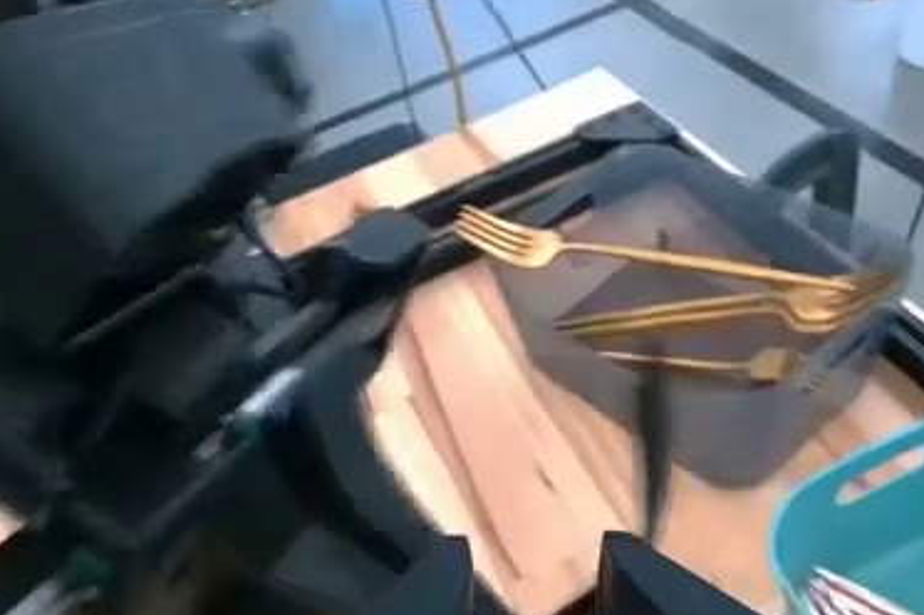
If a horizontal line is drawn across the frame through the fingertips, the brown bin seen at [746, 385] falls above it.
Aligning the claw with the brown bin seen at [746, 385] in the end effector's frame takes 13.3 centimetres to the right and 7.0 centimetres down.
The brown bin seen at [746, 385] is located 33.4 centimetres from the end effector's fingertips.
